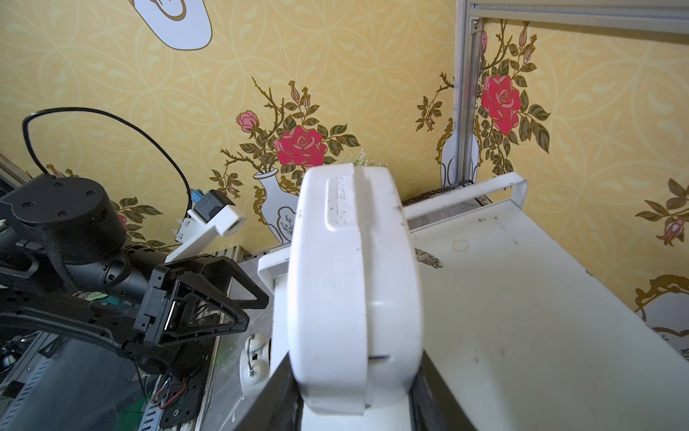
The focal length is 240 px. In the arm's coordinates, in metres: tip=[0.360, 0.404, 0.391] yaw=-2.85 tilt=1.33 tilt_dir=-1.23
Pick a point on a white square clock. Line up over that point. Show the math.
White square clock: at (354, 291)
Where the gripper would land: (353, 355)
Error right in the picture ≈ 0.008 m
Error up in the picture ≈ -0.001 m
Picture right, in the arm's axes = (cos(yaw), sin(yaw)) = (cos(-2.85), sin(-2.85)) = (-0.958, -0.287)
Picture up, in the arm's axes = (-sin(yaw), cos(yaw)) = (0.287, -0.958)
Move = error right × picture right + error up × picture up = 0.008 × (-0.958, -0.287) + (-0.001) × (0.287, -0.958) = (-0.008, -0.001) m
New position = tip + move = (0.360, 0.404) + (-0.008, -0.001) = (0.352, 0.403) m
Length of the move = √((-0.008)² + (-0.001)²) = 0.008 m
Lined up already (within 0.02 m)? 0.008 < 0.02, so yes
